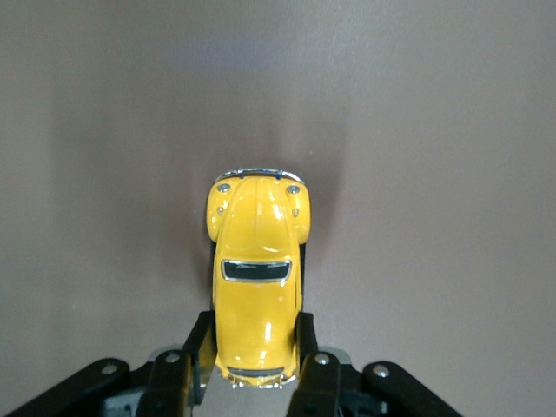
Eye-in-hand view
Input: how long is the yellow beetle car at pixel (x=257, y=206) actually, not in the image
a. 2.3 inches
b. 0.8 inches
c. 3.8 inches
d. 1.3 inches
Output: c
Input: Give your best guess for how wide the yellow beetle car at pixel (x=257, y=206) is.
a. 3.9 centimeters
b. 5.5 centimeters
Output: a
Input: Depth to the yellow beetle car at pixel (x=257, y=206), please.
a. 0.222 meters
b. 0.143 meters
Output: b
